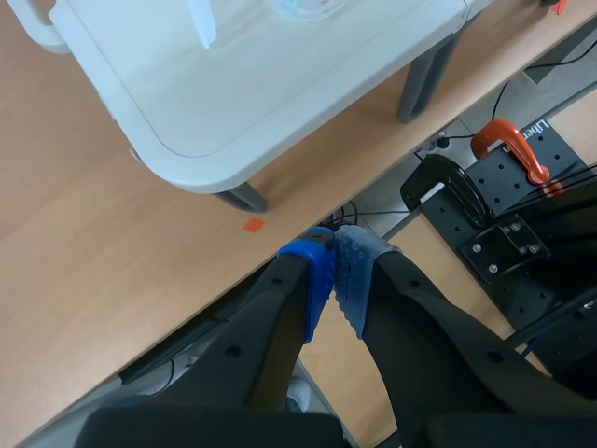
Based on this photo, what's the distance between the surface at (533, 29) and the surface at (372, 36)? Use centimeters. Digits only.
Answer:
35.4
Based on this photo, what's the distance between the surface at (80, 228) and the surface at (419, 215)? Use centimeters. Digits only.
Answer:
48.2
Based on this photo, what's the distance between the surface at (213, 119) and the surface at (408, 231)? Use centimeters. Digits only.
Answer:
29.2
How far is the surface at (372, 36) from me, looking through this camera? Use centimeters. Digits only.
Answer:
28.1
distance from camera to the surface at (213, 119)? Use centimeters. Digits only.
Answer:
28.6
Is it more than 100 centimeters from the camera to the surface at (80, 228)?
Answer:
no
